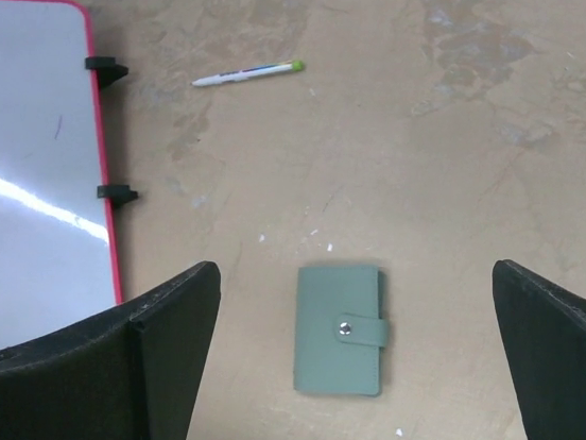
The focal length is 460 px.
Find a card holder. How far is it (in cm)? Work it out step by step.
Position in the image: (340, 326)
Endpoints: (340, 393), (343, 266)
Apparent size = √((343 − 340)² + (393 − 266)²) = 127 px
Actual size ≈ 10.4 cm
Distance from the camera = focal length × actual size / apparent size = 460 × 10.4 / 127 = 37.7 cm
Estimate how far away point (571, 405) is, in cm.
9.5
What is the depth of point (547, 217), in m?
0.36
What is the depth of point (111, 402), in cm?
8.4
